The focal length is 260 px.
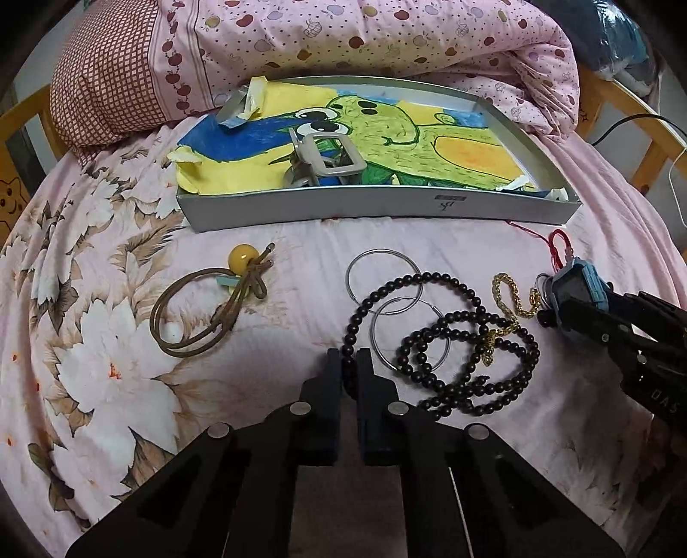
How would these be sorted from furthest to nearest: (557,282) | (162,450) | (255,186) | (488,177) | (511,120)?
(511,120), (488,177), (255,186), (557,282), (162,450)

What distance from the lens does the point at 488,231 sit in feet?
0.58

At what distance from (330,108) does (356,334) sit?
0.28m

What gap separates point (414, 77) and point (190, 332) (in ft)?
1.40

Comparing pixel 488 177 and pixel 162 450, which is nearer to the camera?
pixel 162 450

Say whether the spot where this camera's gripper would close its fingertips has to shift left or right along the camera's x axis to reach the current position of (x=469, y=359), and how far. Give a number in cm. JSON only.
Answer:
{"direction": "right", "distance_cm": 6.6}

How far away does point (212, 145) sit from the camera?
0.19 meters

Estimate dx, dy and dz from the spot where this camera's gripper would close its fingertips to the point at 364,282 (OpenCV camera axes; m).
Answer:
(0.011, -0.039, 0.017)

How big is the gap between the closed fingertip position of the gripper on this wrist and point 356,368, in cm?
2.4

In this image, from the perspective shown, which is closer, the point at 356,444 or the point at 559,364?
the point at 356,444

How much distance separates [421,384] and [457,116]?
0.36 meters

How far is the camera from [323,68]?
25.4 cm

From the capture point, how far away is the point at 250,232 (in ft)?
0.54

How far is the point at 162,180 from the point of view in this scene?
195 millimetres

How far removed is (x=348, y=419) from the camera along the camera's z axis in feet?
0.35

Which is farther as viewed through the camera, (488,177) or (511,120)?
(511,120)

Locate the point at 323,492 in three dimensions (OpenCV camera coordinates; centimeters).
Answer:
(-0.9, 8.6, 8.8)

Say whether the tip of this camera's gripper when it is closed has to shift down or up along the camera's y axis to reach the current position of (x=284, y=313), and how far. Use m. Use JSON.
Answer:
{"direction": "up", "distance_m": 0.023}

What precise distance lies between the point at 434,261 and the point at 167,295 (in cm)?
16.5

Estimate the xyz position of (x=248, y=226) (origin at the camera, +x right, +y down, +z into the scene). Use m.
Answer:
(-0.065, -0.042, 0.166)

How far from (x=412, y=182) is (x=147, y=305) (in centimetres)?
21.5

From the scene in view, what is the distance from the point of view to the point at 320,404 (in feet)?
0.27

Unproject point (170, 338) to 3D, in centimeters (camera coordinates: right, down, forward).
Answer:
(-9.6, 2.7, 12.1)

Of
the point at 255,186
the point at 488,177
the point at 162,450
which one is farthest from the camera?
the point at 488,177

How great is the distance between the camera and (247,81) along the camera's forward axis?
0.24 m

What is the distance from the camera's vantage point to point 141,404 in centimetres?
9.8

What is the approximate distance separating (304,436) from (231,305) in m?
0.08
